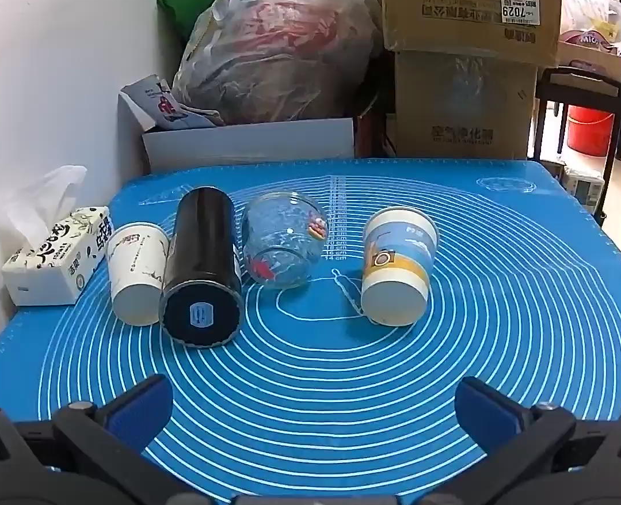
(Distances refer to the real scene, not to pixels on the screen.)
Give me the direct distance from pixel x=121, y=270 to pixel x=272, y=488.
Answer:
~0.224 m
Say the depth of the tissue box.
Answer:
~0.375 m
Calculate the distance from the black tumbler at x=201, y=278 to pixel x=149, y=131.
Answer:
~0.526 m
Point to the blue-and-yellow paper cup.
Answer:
x=396, y=267
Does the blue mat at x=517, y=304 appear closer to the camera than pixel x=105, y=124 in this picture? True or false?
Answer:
true
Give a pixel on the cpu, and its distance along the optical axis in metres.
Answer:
No cpu in view, so I can't say.
